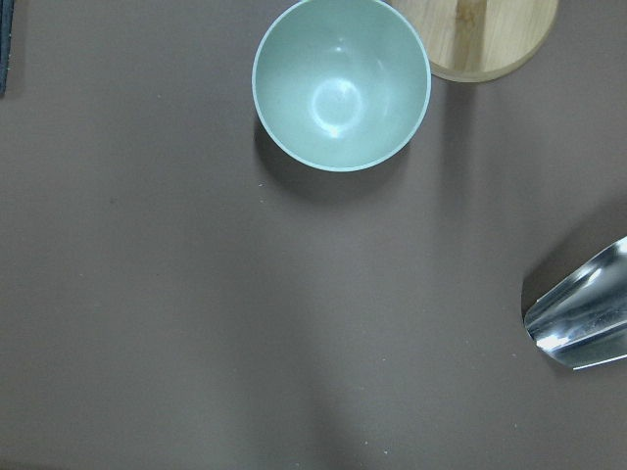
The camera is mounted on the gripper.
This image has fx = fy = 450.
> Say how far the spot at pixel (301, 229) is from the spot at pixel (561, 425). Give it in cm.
About 29.2cm.
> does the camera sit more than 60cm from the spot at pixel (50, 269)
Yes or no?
no
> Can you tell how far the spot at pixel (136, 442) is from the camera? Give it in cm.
Estimated at 40.6cm.
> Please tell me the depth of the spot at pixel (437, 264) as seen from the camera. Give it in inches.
About 15.8in.
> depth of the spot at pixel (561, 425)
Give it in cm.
Around 40.5cm.
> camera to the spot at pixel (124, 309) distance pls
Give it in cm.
Estimated at 40.3cm.
